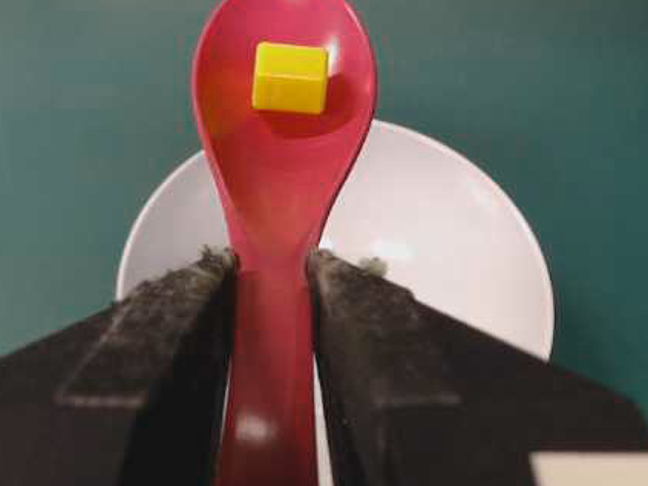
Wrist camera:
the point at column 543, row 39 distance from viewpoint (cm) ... 51.9
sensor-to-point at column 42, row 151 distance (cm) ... 45.4
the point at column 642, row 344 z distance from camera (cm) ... 42.4
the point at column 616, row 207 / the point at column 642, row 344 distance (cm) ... 7.0
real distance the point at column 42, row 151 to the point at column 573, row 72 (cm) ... 26.5
